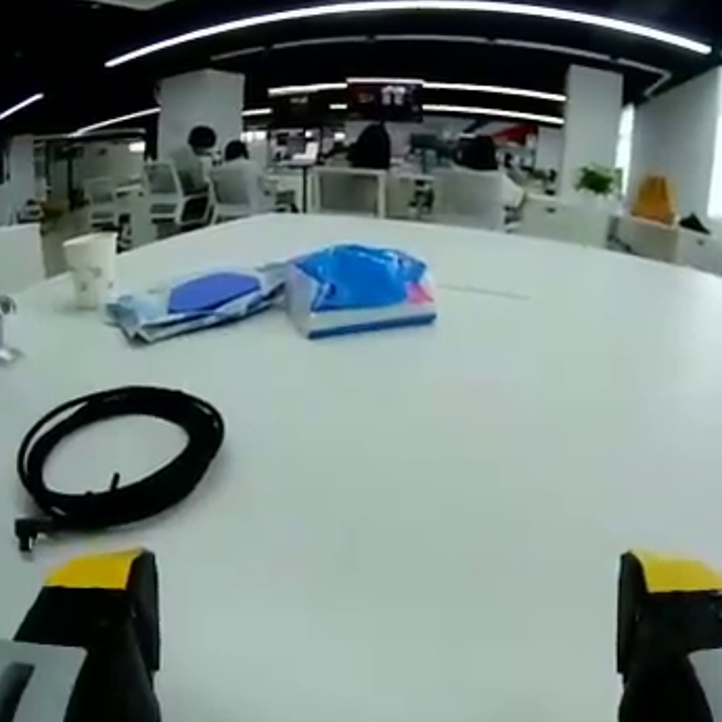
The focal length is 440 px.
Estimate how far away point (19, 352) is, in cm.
35.8
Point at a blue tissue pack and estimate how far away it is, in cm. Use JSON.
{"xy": [346, 289], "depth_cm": 41.1}
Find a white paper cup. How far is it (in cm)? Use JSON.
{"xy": [91, 254], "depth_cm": 44.3}
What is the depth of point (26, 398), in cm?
28.2
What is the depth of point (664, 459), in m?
0.247
